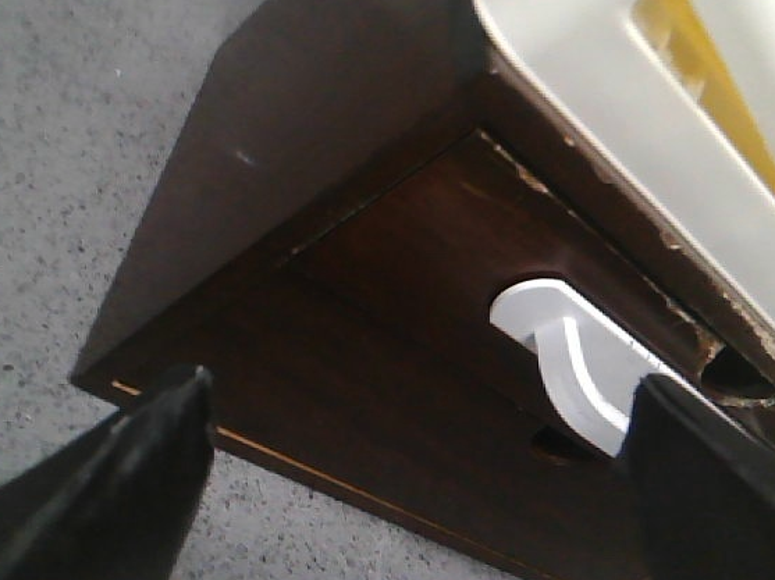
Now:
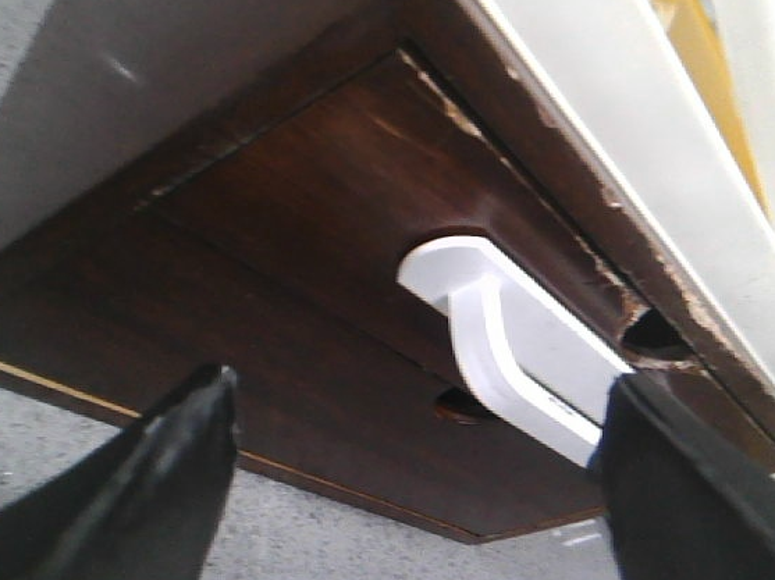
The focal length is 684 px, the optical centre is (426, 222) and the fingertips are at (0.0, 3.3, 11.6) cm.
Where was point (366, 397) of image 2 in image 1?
[467, 435]
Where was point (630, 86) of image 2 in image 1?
[673, 146]
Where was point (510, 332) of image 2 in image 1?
[591, 365]
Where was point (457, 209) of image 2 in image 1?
[535, 255]
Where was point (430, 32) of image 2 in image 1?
[500, 115]
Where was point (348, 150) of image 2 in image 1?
[442, 210]
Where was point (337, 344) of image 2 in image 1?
[440, 382]
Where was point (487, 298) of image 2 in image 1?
[569, 333]
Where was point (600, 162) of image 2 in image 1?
[655, 210]
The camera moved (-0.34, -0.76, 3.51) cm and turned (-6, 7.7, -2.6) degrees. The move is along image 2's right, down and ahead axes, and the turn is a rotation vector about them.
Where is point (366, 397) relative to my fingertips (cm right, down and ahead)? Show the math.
Match in image 1: (467, 435)
Lens distortion: small
Corrected for the turn = (467, 435) rotated by (6, -7.7, 2.6) degrees = (367, 358)
Disparity in y = 358 - 397 = -39 px
Pixels from centre = 358 - 222 = 136 px
Depth = (focal length · move down - pixels from centre · move ahead) / disparity = (684 · (-0.76) - 136 · 3.51) / (-39) = (-519.84 - 477.36) / (-39) = -997.2 / (-39) = 25.6 cm
Right of the camera = (x - centre x) · depth / focal length = (366 - 426) · 25.6 / 684 = -2.2 cm
Down from the camera = (y - centre y) · depth / focal length = (397 - 222) · 25.6 / 684 = 6.5 cm
Offset = (right, down, depth) - fingertips = (-2.2, 6.5, 25.6) - (0.0, 3.3, 11.6) = (-2.2, 3.2, 14.0) cm
Would the fingertips close on that exact spot? no
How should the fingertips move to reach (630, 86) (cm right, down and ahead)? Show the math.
Match in image 1: (673, 146)
Lens distortion: small
Corrected for the turn = (673, 146) rotated by (6, -7.7, 2.6) degrees = (581, 86)
Disparity in x = 581 - 630 = -49 px
Pixels from centre = 581 - 426 = 155 px
Depth = (focal length · move right - pixels from centre · move ahead) / disparity = (684 · (-0.34) - 155 · 3.51) / (-49) = (-232.56 - 544.05) / (-49) = -776.61 / (-49) = 15.8 cm
Right of the camera = (x - centre x) · depth / focal length = (630 - 426) · 15.8 / 684 = 4.7 cm
Down from the camera = (y - centre y) · depth / focal length = (86 - 222) · 15.8 / 684 = -3.1 cm
Offset = (right, down, depth) - fingertips = (4.7, -3.1, 15.8) - (0.0, 3.3, 11.6) = (4.7, -6.4, 4.2) cm
Would the fingertips close on that exact spot? no
